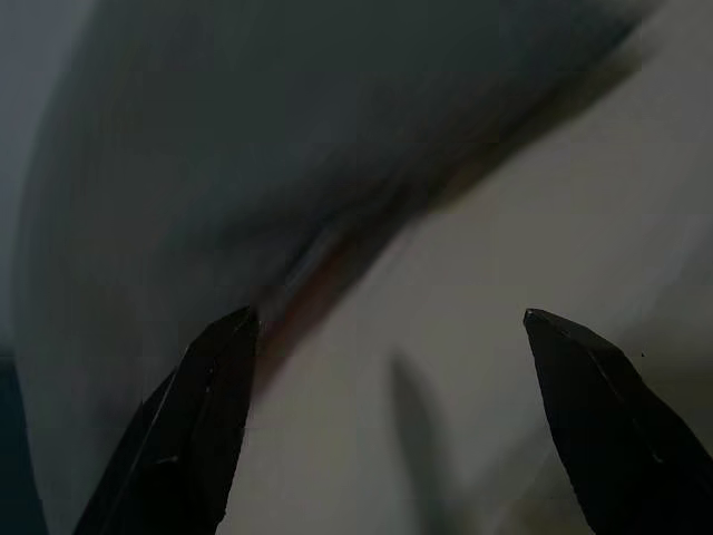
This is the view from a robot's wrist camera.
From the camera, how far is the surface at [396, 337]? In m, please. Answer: 0.190 metres
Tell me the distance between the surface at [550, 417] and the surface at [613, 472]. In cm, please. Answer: 2.3 centimetres
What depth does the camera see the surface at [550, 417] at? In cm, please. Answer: 9.9 centimetres
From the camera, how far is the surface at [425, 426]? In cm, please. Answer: 16.5 centimetres
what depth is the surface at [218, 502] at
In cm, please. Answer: 8.0 centimetres
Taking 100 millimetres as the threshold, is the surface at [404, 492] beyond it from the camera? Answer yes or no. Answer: yes
